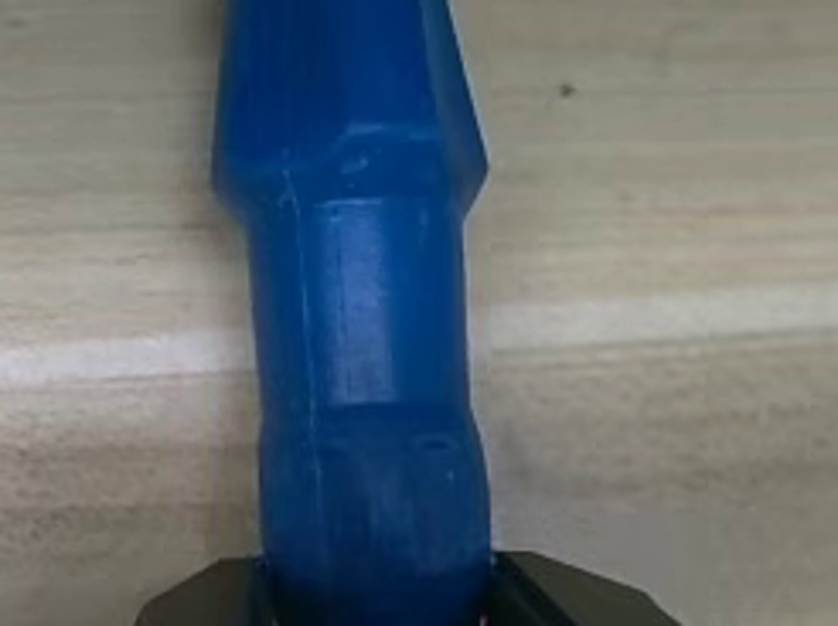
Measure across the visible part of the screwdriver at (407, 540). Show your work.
Actual size ≈ 1.7 cm
Edges: (263, 546), (488, 538)
Size in pixels = √((488 - 263)² + (546 - 538)²) = 225 px
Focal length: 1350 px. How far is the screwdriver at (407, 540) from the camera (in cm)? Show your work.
Distance = focal length × actual size / size in pixels = 1350 × 1.7 / 225 = 10.2 cm
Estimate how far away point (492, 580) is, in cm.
9.7
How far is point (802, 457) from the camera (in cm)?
12.3
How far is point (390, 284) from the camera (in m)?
0.099
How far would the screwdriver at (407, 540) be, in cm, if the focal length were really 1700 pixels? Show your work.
Distance = focal length × actual size / size in pixels = 1700 × 1.7 / 225 = 12.8 cm
